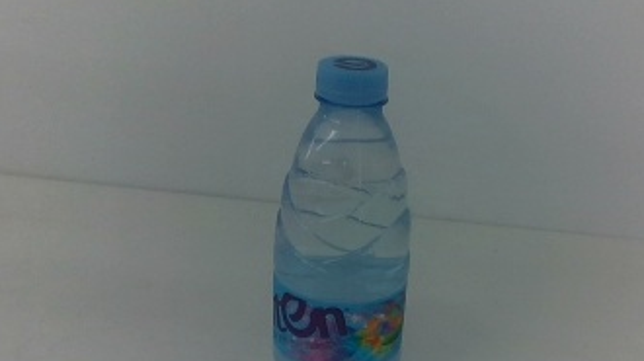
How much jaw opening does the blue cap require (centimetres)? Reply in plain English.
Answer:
Best guess: 3.0 centimeters.
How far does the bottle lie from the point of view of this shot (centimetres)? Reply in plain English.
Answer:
I'd estimate 39.6 centimeters.
